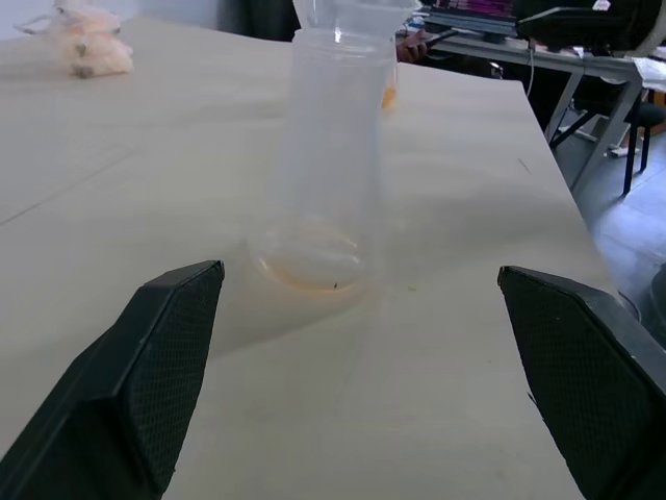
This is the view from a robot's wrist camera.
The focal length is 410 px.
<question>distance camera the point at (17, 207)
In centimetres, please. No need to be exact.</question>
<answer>about 28 centimetres</answer>
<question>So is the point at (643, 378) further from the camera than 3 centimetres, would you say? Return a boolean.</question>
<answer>true</answer>
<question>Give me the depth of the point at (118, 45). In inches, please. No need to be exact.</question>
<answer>about 20 inches</answer>
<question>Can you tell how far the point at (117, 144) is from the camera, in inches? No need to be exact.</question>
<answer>about 15 inches</answer>
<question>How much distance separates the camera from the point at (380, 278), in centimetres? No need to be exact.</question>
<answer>about 26 centimetres</answer>
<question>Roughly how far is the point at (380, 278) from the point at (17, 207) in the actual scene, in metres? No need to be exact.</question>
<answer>about 0.25 metres</answer>
